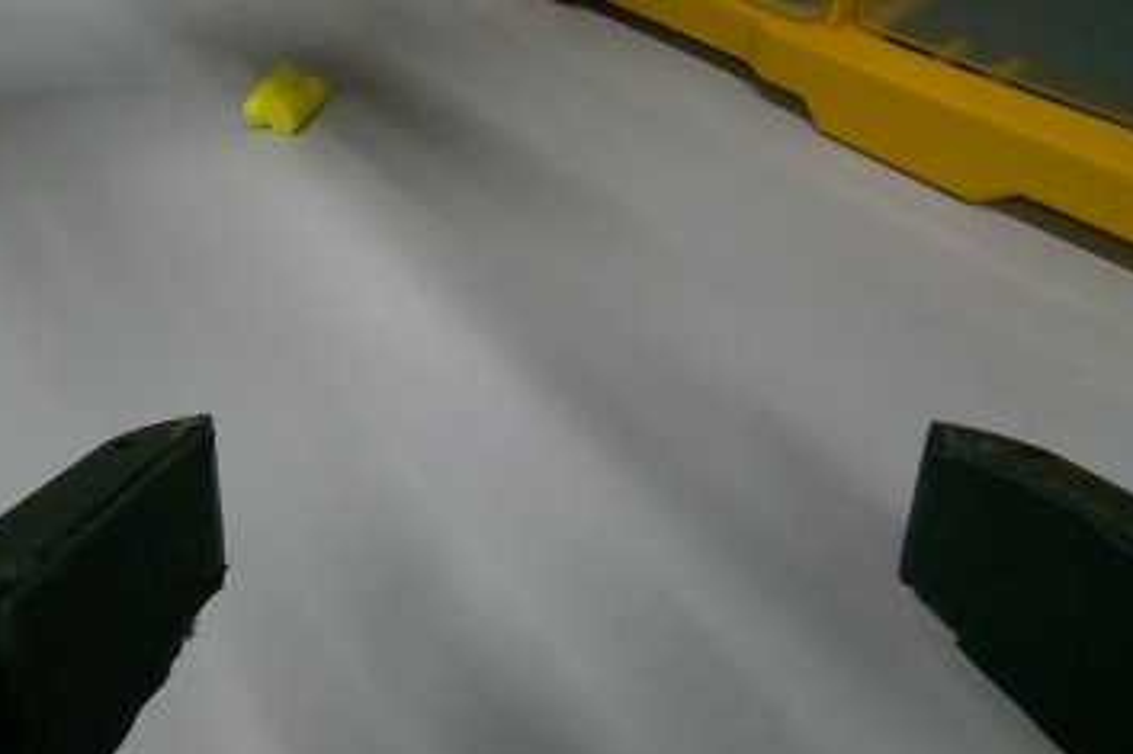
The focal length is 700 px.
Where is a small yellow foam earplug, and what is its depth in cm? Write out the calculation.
Position in the image: (284, 101)
Opposite edges: (259, 126), (311, 73)
Span in the image = √((311 - 259)² + (126 - 73)²) = 74 px
True span ≈ 2.6 cm
Distance = focal length · true span / span in the image = 700 · 2.6 / 74 = 24.6 cm
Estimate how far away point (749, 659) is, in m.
0.125
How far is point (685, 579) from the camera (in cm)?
13.6
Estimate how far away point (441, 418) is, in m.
0.166
